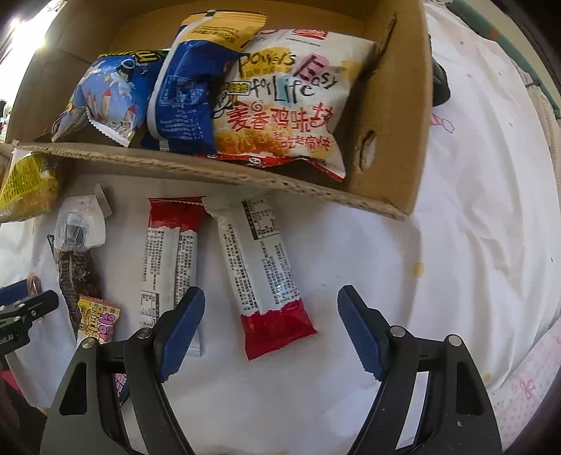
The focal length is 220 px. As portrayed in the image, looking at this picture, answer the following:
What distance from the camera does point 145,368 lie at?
48 millimetres

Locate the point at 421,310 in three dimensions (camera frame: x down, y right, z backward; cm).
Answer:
(6.2, 11.9, -13.3)

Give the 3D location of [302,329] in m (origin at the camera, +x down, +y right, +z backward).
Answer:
(0.062, 0.020, -0.128)

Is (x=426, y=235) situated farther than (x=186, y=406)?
Yes

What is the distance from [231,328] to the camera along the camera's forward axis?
12.6cm

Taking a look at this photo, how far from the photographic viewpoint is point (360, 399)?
12.1cm

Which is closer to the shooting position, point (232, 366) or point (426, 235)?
point (232, 366)

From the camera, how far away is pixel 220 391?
11.7 cm

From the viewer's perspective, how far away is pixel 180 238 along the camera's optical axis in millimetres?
134

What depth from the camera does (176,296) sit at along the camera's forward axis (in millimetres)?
127

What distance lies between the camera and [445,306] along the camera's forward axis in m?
0.132

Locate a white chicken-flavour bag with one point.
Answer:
(281, 105)

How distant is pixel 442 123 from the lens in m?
0.159

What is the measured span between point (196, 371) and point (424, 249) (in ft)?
0.638

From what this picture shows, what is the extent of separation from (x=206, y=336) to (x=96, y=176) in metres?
0.165

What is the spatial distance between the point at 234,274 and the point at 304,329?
0.187 feet

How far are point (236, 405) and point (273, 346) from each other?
57 millimetres

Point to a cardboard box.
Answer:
(245, 175)
